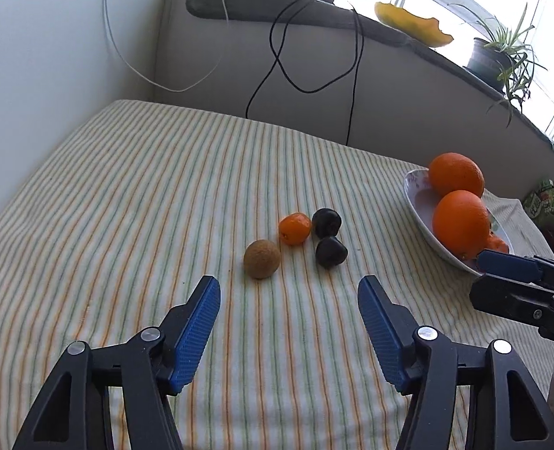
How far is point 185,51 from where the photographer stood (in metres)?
0.415

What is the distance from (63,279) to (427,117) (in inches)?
26.28

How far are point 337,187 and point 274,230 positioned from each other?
101 millimetres

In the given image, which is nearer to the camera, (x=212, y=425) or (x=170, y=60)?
(x=212, y=425)

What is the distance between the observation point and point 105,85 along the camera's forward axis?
28.6 cm

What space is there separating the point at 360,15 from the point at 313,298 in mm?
490

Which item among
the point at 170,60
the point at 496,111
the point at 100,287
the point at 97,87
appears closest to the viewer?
the point at 100,287

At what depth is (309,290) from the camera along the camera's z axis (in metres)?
0.189

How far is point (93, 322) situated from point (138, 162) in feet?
0.527

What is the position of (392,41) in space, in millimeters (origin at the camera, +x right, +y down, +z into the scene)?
(216, -347, 396)

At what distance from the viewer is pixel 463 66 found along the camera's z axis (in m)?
0.513

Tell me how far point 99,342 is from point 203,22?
19.71 inches

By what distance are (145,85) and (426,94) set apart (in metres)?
0.575

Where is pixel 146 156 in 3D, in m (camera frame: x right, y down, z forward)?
(-0.131, -0.066, 0.244)

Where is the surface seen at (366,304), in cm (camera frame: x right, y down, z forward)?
(3.7, 3.3, 10.5)

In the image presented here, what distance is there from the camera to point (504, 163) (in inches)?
22.79

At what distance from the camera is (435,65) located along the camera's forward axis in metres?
0.419

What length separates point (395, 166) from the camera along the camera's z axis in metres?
0.364

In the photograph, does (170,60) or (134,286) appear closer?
(134,286)

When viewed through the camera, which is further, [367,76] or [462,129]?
[462,129]

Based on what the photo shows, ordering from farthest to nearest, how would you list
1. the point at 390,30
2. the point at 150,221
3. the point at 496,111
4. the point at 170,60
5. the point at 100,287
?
the point at 496,111 > the point at 170,60 > the point at 390,30 > the point at 150,221 > the point at 100,287

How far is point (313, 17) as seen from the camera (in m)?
0.372

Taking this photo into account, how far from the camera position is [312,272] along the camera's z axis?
0.203m
